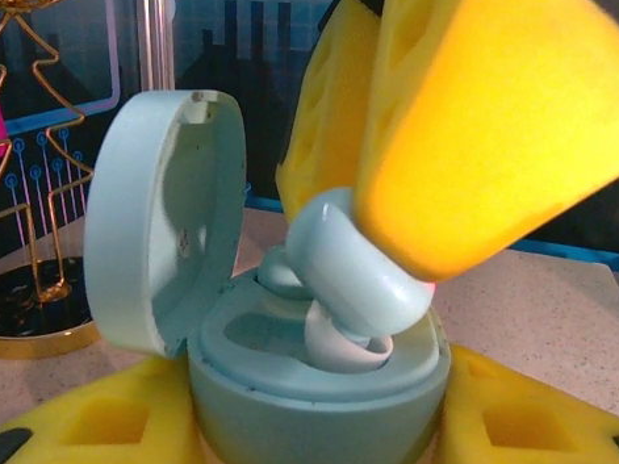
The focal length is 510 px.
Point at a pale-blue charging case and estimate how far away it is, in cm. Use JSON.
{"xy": [301, 429], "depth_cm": 6.9}
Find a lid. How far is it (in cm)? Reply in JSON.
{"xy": [178, 254], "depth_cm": 9.4}
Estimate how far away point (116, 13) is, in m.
0.731
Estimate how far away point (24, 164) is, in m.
0.621
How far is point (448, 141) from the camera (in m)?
0.057
